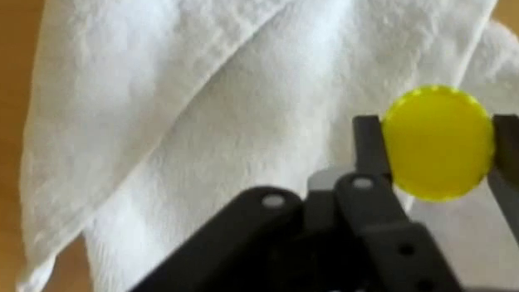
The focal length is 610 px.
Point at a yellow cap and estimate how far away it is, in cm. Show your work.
Location: (435, 123)
Endpoints: (429, 87), (451, 198)
Size in pixels = √((451 - 429)² + (198 - 87)²) = 113 px
Physical size ≈ 3.0 cm
Distance from the camera = focal length × physical size / size in pixels = 610 × 3.0 / 113 = 16.2 cm
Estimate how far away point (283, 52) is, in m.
0.178
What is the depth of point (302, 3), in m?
0.173
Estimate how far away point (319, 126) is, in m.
0.192
